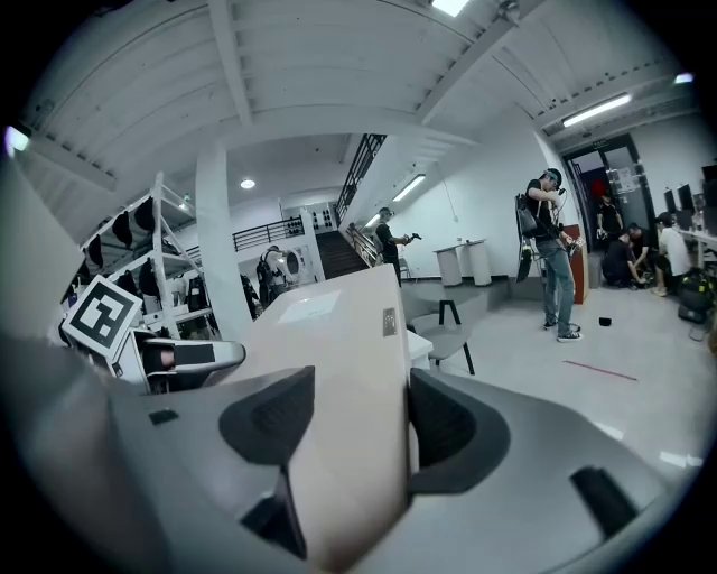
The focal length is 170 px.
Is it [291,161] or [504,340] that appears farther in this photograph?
[291,161]

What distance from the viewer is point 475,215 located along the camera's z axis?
2649 millimetres

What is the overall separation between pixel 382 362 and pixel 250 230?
8.23 m

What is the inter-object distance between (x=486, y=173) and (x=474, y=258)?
4.894 ft

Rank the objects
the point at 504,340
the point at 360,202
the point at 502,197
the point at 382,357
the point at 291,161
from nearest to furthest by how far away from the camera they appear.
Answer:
the point at 382,357 < the point at 504,340 < the point at 502,197 < the point at 360,202 < the point at 291,161

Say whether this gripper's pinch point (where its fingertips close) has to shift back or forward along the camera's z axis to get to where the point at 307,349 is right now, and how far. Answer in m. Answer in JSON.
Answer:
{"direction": "forward", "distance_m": 0.023}

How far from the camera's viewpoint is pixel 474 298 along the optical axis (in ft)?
7.13

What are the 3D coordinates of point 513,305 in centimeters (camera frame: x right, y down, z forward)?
(235.0, 27.9, 211.7)

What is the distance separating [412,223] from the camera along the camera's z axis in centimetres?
442.5

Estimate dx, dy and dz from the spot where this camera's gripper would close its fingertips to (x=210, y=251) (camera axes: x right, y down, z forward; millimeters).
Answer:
(-1282, -356, 1015)

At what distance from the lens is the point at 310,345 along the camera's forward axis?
5.18 inches

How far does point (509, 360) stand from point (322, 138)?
788.1 centimetres

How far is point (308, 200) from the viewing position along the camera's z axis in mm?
7530

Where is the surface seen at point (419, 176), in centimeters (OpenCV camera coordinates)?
(112.5, -221.4, 292.2)

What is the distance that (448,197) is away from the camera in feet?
10.11

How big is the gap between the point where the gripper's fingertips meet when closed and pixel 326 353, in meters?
0.03

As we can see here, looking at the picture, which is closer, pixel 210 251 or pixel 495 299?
pixel 210 251

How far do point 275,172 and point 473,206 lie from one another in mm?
7465

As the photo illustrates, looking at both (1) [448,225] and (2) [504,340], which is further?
(1) [448,225]

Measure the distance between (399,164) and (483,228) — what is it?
77.74 inches

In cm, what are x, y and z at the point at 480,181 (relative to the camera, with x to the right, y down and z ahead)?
(203.4, -185.5, 230.3)

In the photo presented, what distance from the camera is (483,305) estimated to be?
2.23m

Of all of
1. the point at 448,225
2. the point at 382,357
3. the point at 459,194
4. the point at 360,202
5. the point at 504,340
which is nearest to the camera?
the point at 382,357

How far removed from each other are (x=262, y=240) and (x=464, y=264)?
24.356ft

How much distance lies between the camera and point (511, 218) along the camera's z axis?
6.684ft

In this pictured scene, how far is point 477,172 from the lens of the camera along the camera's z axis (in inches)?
89.23

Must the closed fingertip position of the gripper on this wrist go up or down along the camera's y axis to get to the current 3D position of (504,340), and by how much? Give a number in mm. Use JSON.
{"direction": "down", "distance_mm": 505}
